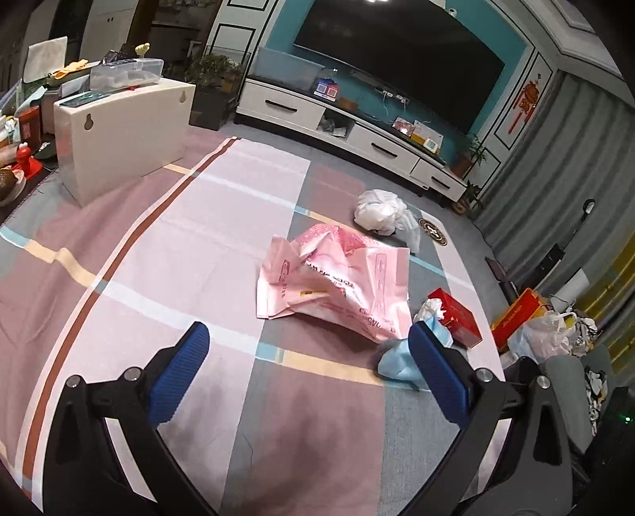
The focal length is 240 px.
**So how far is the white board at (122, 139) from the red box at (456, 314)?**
about 445 mm

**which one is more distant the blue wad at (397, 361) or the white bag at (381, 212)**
the white bag

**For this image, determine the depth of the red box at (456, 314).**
about 254 mm

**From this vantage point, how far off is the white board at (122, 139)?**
about 192 mm

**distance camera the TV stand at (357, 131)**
about 1585 mm

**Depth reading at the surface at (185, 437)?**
about 113 mm

